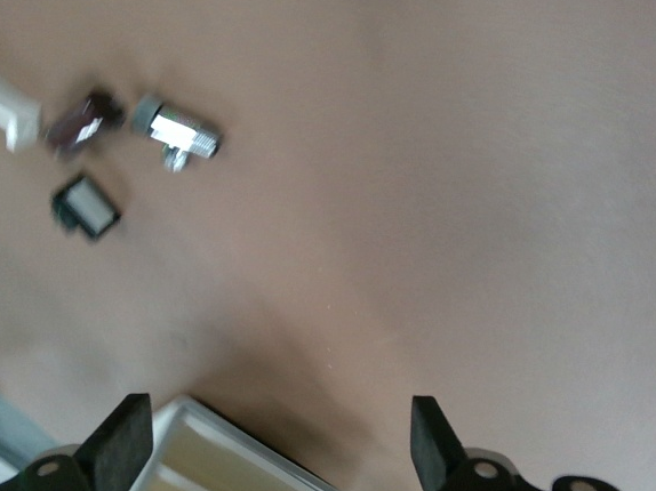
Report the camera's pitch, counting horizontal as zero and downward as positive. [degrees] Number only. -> 49
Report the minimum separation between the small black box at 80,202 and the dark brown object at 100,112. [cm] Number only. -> 4.0
